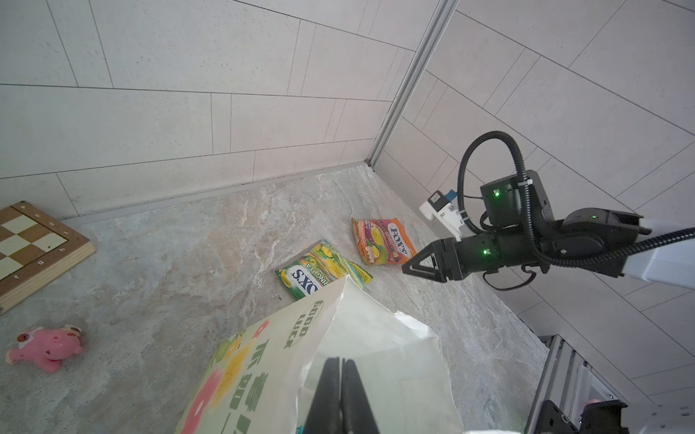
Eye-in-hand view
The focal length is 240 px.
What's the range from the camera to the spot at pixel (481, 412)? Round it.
approximately 17in

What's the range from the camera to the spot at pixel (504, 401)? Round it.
approximately 19in

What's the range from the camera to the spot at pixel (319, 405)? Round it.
approximately 3in

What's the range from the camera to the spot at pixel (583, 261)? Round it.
approximately 11in

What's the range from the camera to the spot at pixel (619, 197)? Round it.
approximately 20in

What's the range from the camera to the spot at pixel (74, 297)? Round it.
approximately 14in

